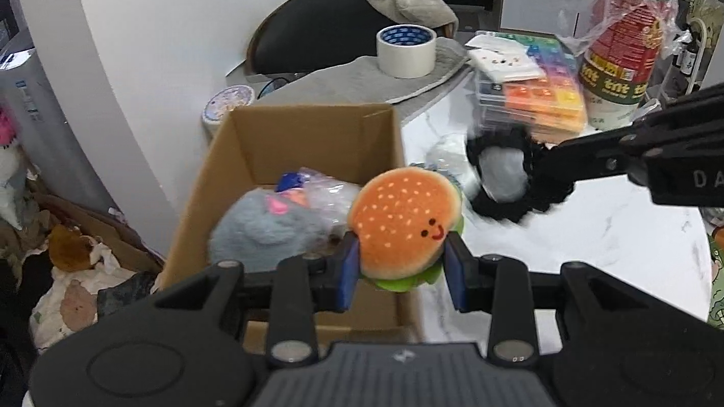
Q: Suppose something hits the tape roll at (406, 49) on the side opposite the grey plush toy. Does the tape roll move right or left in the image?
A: Left
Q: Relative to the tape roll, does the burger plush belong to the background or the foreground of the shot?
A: The foreground
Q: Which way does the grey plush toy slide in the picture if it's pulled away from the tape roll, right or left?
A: Left
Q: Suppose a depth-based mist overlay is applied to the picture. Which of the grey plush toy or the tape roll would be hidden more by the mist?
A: The tape roll
